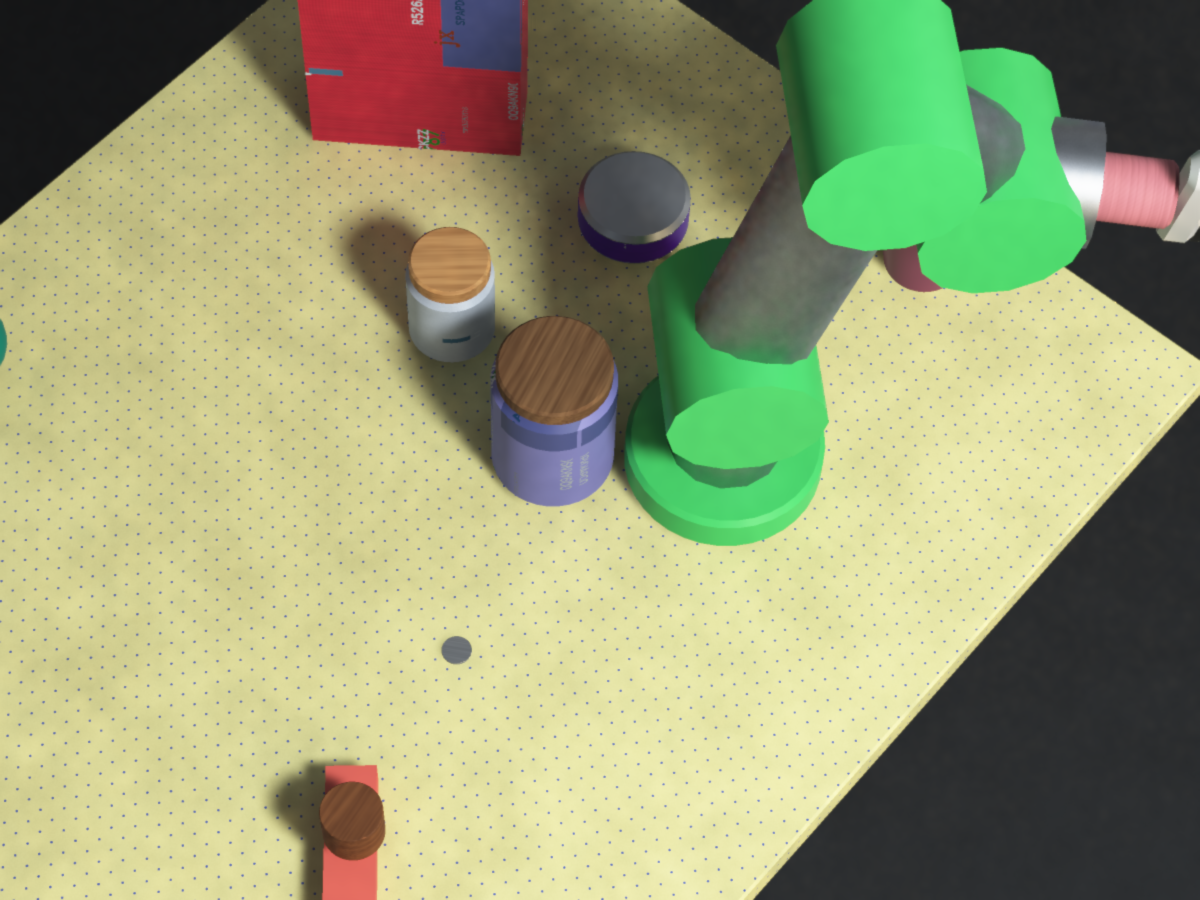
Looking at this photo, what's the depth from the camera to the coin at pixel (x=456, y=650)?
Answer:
6.3ft
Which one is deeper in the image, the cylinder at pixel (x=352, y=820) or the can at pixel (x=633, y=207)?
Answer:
The can
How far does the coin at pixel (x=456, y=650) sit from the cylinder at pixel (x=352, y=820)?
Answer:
0.6ft
